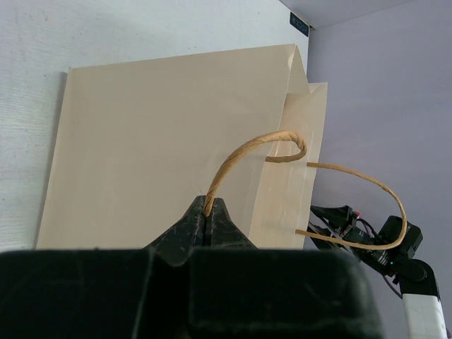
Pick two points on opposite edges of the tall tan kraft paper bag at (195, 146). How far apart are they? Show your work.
True size ≈ 33.4 cm
Edges: (55, 147), (320, 146)
Size in the image = √((320 - 55)² + (147 - 146)²) = 265 px
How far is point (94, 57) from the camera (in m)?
0.41
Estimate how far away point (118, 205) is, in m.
0.27
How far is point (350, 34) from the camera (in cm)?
81.5
